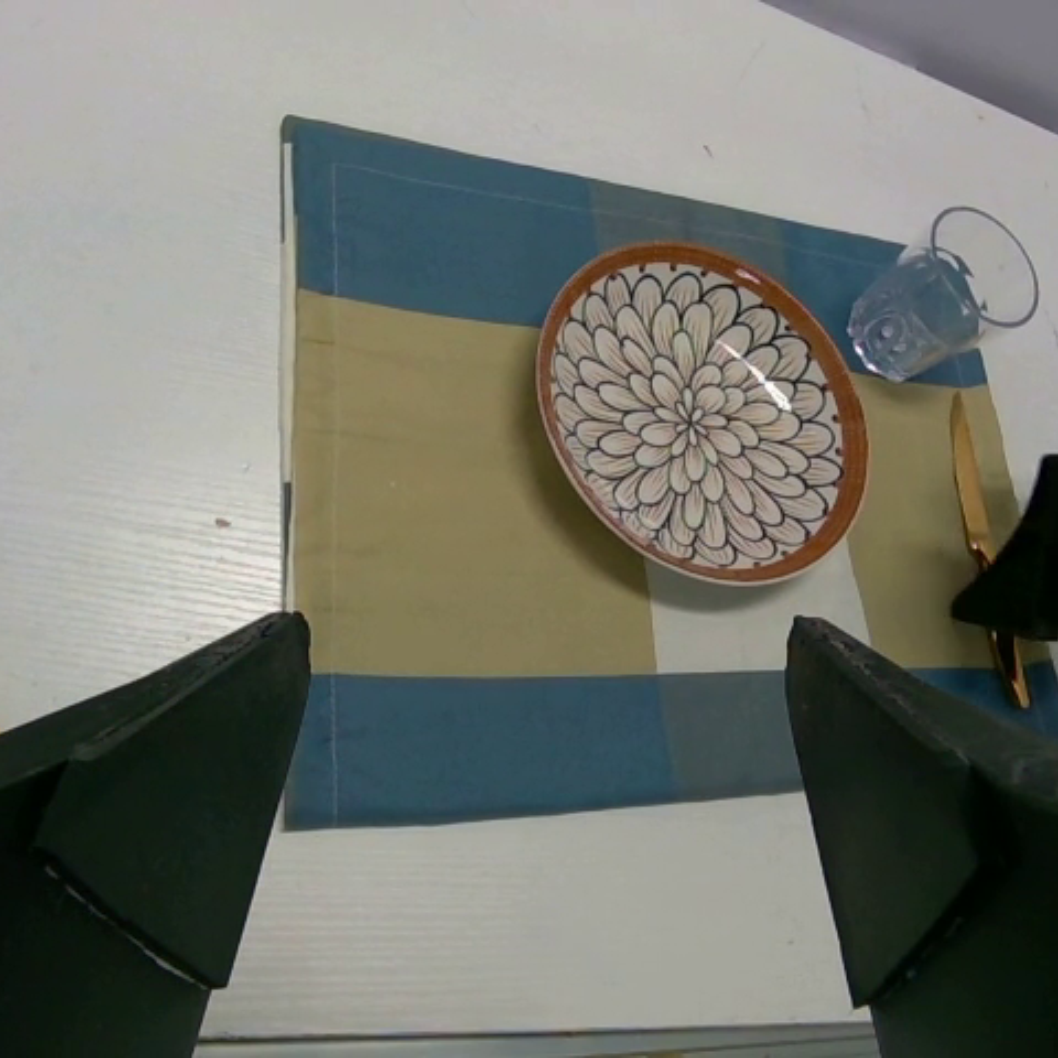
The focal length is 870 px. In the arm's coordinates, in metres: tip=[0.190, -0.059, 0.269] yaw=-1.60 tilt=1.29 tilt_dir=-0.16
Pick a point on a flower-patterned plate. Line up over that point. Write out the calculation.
Flower-patterned plate: at (702, 406)
Going straight down, the gripper lands at: (322, 779)
Error right in the picture ≈ 0.191 m
Error up in the picture ≈ 0.219 m
Picture right, in the arm's axes = (cos(yaw), sin(yaw)) = (cos(-1.60), sin(-1.60)) = (-0.029, -1.000)
Picture up, in the arm's axes = (-sin(yaw), cos(yaw)) = (1.000, -0.029)
Move = error right * picture right + error up * picture up = 0.191 * (-0.029, -1.000) + 0.219 * (1.000, -0.029) = (0.213, -0.197) m
Goal = tip + move = (0.190, -0.059) + (0.213, -0.197) = (0.403, -0.256) m
Distance to move = sqrt(0.213^2 + (-0.197)^2) = 0.290 m
Lined up already (within 0.02 m)? 0.290 >= 0.02, so no
